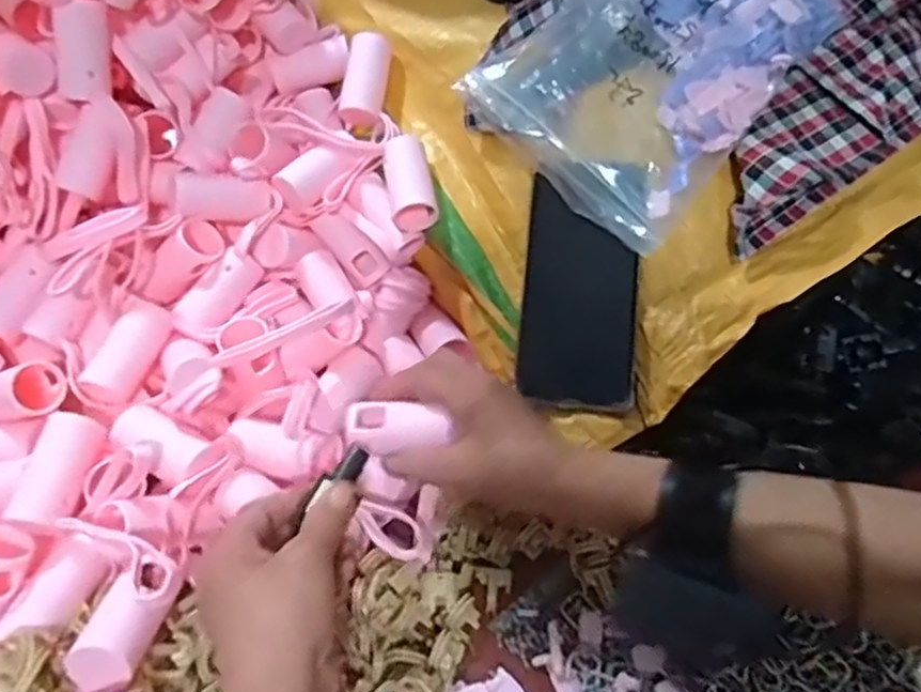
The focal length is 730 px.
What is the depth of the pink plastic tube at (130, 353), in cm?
45.3
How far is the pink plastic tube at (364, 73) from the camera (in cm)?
54.8
